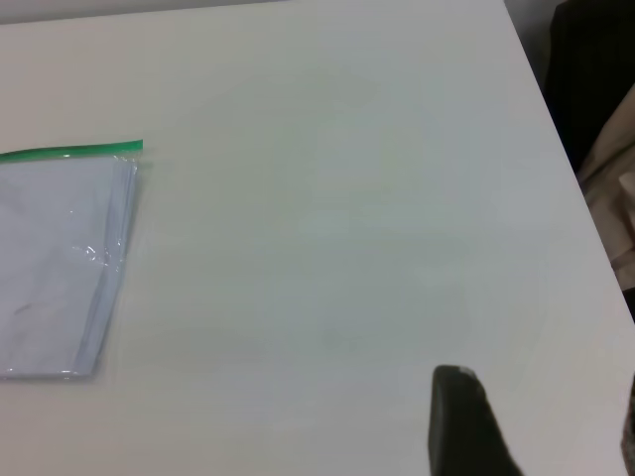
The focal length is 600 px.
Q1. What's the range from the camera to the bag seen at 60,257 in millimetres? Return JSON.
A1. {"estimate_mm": 558}

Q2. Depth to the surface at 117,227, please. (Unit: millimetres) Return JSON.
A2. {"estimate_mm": 573}

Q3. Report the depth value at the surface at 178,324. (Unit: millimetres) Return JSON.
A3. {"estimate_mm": 518}

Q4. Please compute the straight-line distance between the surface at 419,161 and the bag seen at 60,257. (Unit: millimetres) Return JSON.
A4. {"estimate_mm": 354}

